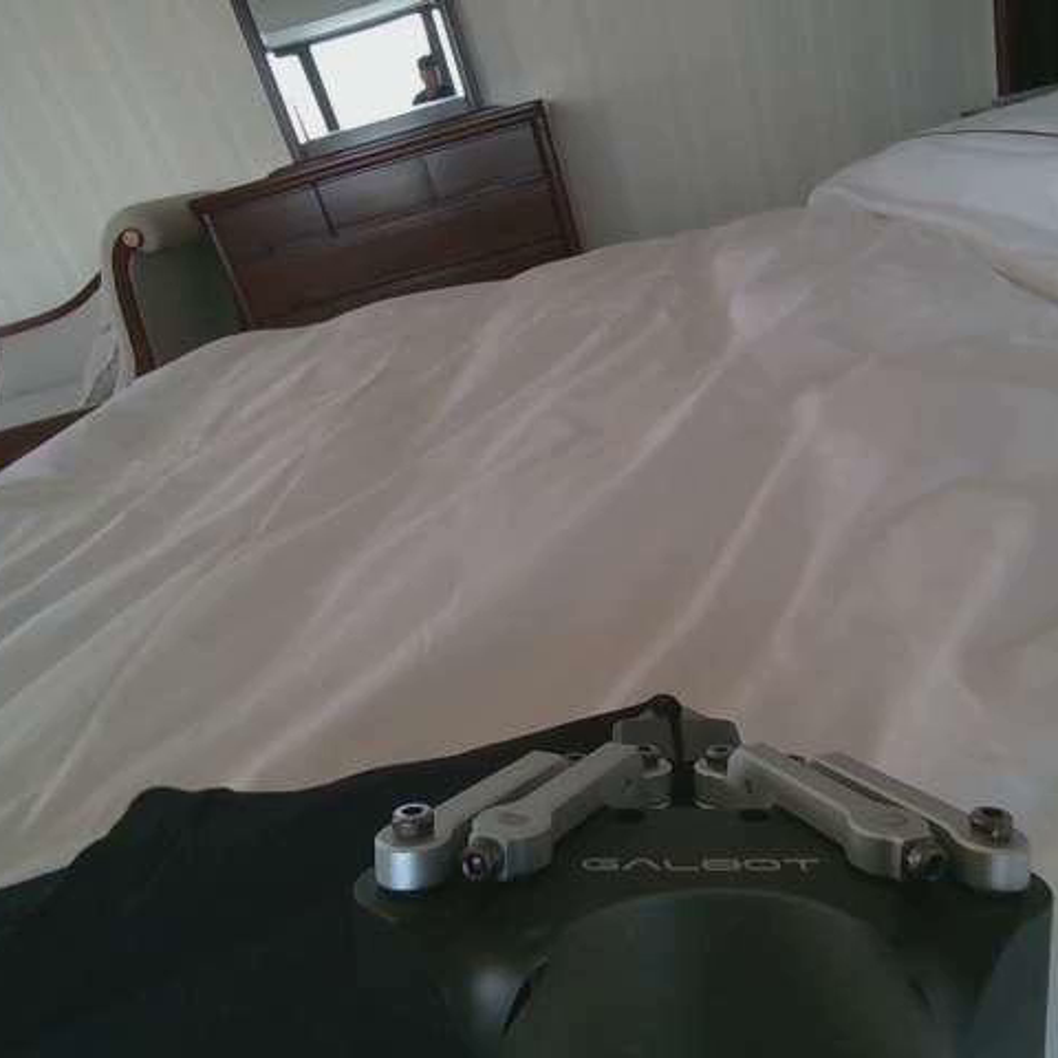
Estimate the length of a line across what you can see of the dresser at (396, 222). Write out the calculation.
Real size ≈ 111.6 cm
Edges: (226, 271), (560, 175)
Apparent size = √((560 − 226)² + (271 − 175)²) = 348 px
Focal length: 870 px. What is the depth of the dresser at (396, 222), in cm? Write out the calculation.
Distance from the camera = focal length × real size ÷ apparent size = 870 × 111.6 ÷ 348 = 279.0 cm
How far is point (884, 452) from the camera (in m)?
0.478
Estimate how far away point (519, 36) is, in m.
2.878
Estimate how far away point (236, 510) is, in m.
0.640
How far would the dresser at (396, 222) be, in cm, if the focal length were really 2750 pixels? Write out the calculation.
Distance from the camera = focal length × real size ÷ apparent size = 2750 × 111.6 ÷ 348 = 881.9 cm
